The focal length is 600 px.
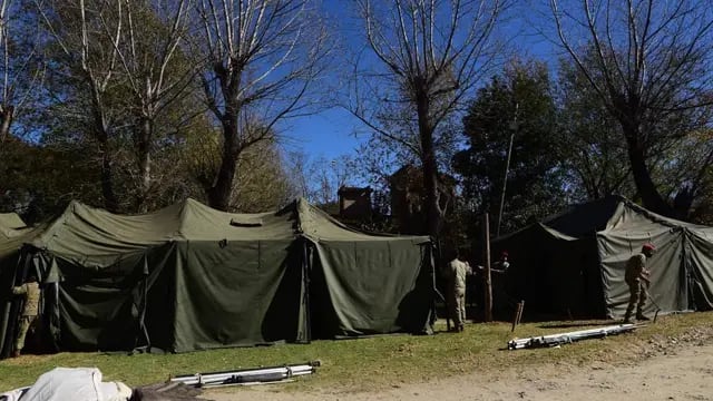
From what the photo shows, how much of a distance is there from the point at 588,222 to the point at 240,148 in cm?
987

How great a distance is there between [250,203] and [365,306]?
17068mm

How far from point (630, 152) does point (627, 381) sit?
1405cm

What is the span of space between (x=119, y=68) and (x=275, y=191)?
48.7 feet

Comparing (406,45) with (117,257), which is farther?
(406,45)

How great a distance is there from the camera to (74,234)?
11.9 meters

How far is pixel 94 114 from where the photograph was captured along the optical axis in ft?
59.2

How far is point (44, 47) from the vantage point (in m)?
19.5

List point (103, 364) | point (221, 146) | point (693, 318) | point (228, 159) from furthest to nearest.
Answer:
1. point (221, 146)
2. point (228, 159)
3. point (693, 318)
4. point (103, 364)

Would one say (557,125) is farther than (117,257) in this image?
Yes

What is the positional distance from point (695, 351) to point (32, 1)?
20.1m

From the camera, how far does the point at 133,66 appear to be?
18.0 m

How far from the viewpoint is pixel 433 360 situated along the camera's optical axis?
961 cm

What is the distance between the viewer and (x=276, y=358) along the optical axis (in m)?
10.2

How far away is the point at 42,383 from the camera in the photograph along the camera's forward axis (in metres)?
5.03

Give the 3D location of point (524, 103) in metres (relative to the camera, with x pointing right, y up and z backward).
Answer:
(7.57, 4.40, -27.06)

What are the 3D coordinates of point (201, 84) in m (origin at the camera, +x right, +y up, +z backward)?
(-4.86, 3.64, -18.75)

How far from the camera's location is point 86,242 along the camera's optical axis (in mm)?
11742

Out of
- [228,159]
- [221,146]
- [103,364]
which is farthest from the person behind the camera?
[221,146]

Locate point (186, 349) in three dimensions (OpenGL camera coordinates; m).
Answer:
(-3.10, -2.71, -10.92)

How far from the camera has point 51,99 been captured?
65.4ft

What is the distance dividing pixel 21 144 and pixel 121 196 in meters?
8.46
